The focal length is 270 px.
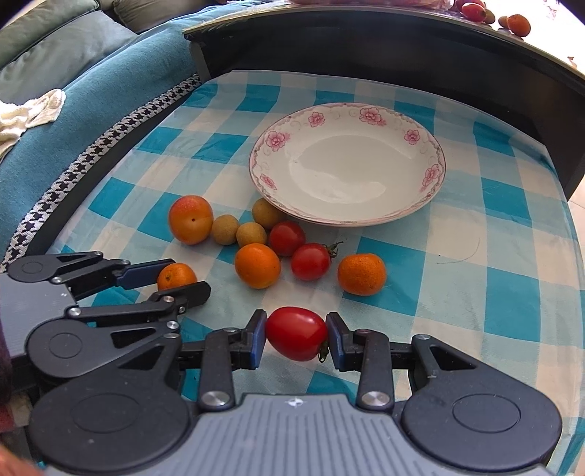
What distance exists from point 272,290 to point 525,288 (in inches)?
8.36

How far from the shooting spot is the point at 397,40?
23.5 cm

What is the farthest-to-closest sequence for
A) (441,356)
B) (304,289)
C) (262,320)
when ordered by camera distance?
(304,289), (262,320), (441,356)

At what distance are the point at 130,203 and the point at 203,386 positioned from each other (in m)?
0.300

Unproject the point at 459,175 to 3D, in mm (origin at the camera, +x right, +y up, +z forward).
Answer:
(172, 83, 239)

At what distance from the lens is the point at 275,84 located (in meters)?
0.348

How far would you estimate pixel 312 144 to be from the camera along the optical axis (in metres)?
0.282

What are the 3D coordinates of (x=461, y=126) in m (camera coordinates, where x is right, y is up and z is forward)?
(0.217, 0.168, 0.277)

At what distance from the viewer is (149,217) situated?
0.267 meters

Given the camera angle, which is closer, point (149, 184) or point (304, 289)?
point (304, 289)

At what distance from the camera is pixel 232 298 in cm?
20.9

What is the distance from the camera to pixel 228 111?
359 mm

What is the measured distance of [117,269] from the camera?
171 mm

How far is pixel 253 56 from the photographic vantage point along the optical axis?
1.069 ft

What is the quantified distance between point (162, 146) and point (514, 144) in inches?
19.15

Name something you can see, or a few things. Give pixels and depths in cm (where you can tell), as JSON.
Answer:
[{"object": "white cloth", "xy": [33, 109]}, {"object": "red tomato", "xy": [297, 333], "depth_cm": 12.4}]

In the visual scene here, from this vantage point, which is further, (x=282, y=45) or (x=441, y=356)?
(x=282, y=45)

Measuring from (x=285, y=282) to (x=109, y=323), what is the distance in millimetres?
131
